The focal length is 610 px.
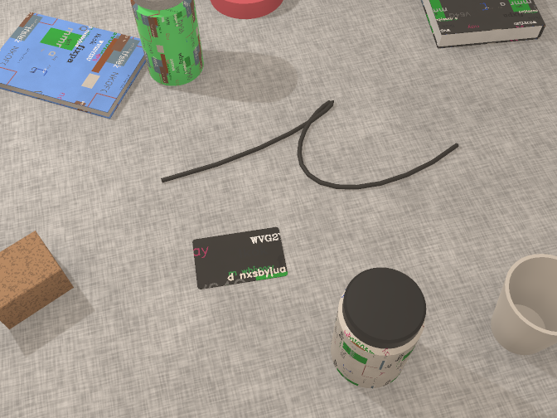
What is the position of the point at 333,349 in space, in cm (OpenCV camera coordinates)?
(4.6, 11.7, 51.2)

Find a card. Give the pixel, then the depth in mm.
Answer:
[239, 258], 588 mm

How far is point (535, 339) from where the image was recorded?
490mm

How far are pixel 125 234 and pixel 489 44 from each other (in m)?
0.48

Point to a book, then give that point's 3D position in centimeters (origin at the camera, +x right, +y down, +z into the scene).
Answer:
(67,65), at (-24.8, -16.9, 71.1)

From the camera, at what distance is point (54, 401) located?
1.700 ft

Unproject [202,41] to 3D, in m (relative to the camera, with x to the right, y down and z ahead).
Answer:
(-0.093, -0.204, 0.745)

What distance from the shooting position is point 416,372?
53.1 cm

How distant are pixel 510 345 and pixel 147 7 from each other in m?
0.46

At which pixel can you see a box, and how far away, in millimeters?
[20, 280], 534 millimeters

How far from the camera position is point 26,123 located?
2.230 ft

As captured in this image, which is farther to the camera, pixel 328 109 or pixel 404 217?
pixel 328 109

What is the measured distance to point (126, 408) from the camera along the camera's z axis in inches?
20.28

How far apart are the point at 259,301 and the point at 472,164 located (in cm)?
26.6

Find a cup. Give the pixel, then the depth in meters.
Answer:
[543, 303], 0.543 meters

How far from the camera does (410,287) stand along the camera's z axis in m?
0.45

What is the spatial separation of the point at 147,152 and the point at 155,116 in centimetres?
5.0

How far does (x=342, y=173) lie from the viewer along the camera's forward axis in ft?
2.10

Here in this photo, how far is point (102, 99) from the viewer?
0.68 meters
